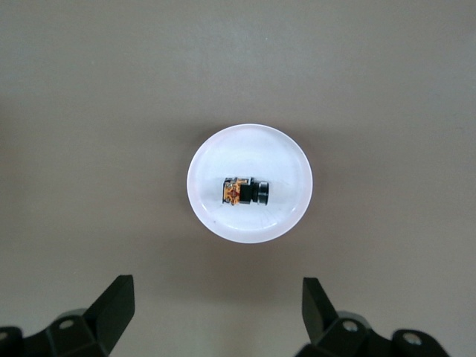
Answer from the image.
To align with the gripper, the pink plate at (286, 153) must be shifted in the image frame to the left.
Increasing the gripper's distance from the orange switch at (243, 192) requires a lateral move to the left.
